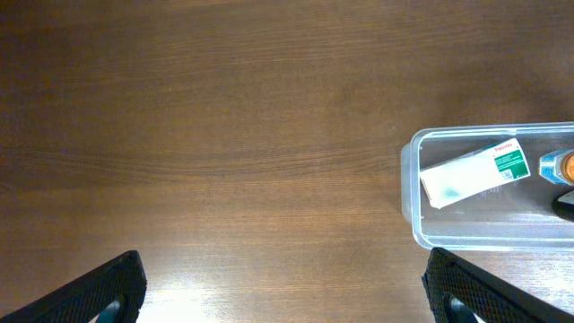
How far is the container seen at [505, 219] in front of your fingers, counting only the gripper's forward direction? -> 25.1 centimeters
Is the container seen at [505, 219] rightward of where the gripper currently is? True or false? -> true
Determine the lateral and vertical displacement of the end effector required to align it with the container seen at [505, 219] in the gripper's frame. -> right 29.8 centimeters and down 17.2 centimeters
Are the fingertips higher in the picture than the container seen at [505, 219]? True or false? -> false
